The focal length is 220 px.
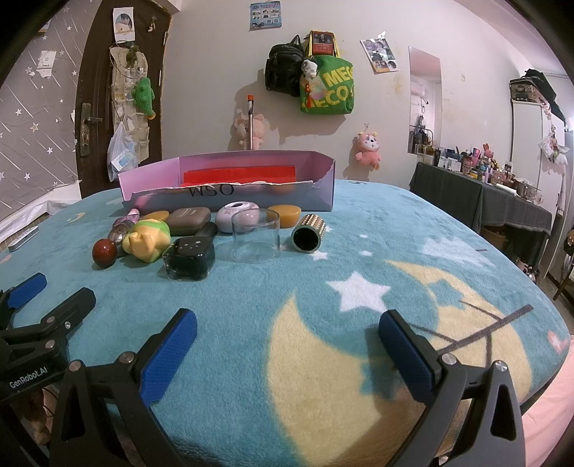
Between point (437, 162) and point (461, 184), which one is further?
point (437, 162)

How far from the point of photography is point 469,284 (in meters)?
0.14

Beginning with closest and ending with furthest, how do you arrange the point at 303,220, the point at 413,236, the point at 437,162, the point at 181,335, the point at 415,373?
the point at 415,373 → the point at 181,335 → the point at 303,220 → the point at 413,236 → the point at 437,162

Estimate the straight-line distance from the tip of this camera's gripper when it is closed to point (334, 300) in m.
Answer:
0.03

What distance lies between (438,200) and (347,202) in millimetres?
1135

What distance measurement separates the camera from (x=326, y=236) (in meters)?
0.21

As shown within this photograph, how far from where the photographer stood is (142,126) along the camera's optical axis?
949mm

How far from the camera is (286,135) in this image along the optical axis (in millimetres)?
1262

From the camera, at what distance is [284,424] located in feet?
0.21

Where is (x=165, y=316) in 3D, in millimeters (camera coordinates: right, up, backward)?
(-73, -40, -113)

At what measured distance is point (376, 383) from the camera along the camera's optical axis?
0.08 m

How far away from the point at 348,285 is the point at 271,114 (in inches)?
54.13

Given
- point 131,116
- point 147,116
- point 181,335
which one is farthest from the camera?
point 147,116

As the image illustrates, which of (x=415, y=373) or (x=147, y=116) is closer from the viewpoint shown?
(x=415, y=373)

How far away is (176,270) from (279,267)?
0.251 feet

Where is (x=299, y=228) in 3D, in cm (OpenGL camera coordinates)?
(0.9, 1.7, -17.7)

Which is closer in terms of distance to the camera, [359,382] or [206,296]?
[359,382]

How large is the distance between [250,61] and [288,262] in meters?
1.49

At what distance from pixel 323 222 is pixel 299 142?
1274 millimetres

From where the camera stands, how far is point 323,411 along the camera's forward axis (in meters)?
0.07

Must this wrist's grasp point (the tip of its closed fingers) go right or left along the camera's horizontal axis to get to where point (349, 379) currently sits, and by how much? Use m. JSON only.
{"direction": "right", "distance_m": 0.027}

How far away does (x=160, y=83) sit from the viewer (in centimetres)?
101.4

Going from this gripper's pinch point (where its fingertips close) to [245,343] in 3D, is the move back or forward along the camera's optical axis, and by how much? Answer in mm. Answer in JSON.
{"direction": "back", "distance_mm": 28}

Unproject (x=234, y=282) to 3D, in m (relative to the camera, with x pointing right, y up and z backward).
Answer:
(-0.036, -0.023, -0.146)

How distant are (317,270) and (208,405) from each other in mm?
116

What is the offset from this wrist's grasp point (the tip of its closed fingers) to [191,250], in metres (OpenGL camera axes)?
(-0.069, 0.035, -0.016)

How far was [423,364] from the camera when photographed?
0.06 metres
